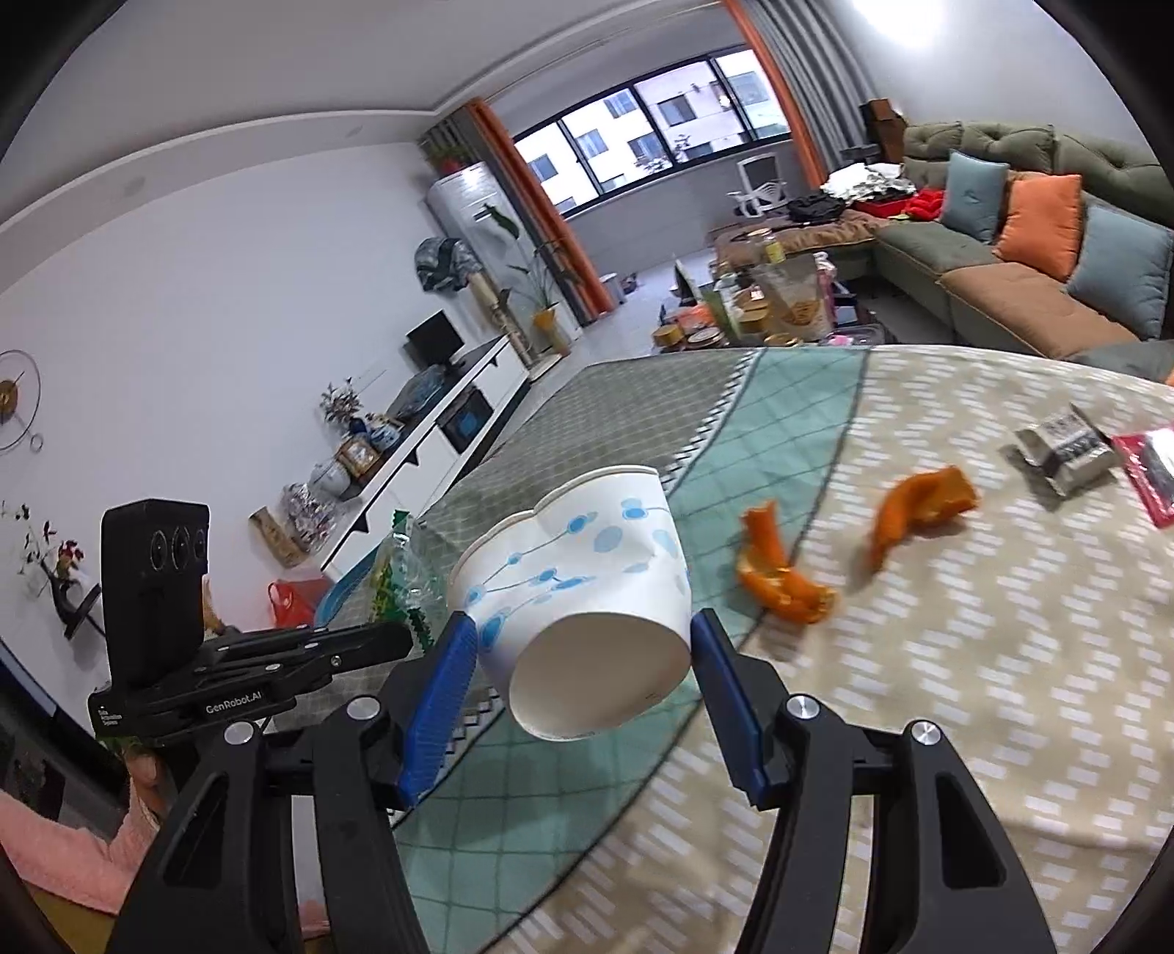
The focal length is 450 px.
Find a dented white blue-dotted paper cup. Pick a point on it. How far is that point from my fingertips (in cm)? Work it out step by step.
Where the fingertips would meet: at (583, 628), depth ~ 12.9 cm
Dented white blue-dotted paper cup: at (577, 597), depth ~ 10.9 cm
Forward = object depth - fingertip depth = 10.9 - 12.9 = -2.0 cm
Right of the fingertips ~ -0.2 cm
Down from the fingertips ~ -1.4 cm
Straight-line distance = sqrt(forward**2 + right**2 + down**2) = sqrt((-2.0)**2 + (-0.2)**2 + (-1.4)**2) = 2.4 cm
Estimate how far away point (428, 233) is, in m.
2.809
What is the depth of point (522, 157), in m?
2.770
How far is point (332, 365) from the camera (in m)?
2.008
